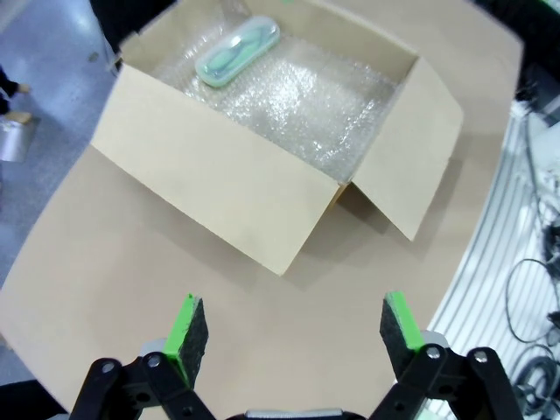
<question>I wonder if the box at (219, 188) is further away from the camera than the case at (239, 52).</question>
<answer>No.</answer>
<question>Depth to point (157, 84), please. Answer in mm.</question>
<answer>Around 365 mm.</answer>
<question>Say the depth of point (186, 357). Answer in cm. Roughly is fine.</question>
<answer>Around 11 cm.</answer>
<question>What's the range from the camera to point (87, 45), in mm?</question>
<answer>Around 1704 mm.</answer>
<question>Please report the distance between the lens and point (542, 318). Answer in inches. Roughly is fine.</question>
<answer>Around 21 in.</answer>
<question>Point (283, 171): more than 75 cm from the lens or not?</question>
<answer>No.</answer>
